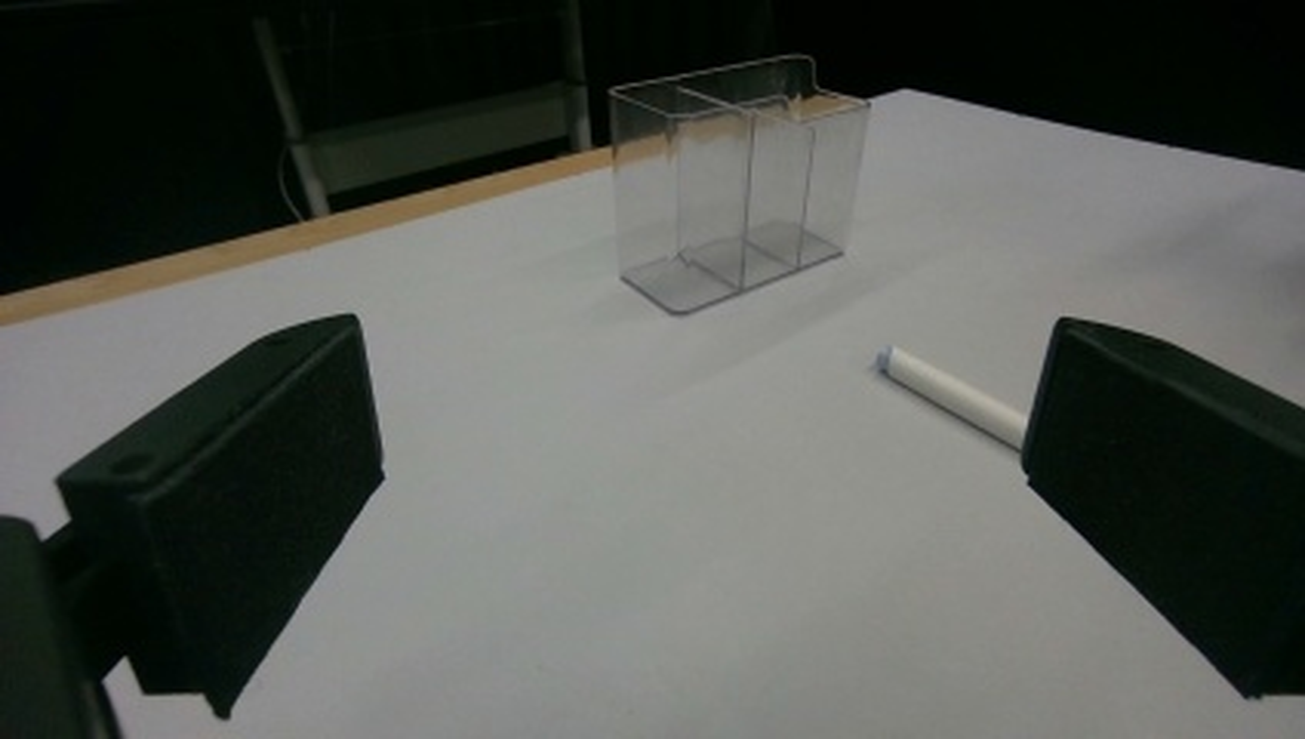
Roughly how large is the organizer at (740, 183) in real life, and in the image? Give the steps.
Actual span ≈ 13.4 cm
Edge pixels: (616, 206), (859, 161)
Span in pixels = sqrt((859 - 616)^2 + (206 - 161)^2) = 247 px
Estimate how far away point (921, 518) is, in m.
0.230
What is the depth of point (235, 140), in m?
1.544
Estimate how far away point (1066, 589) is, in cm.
20.3
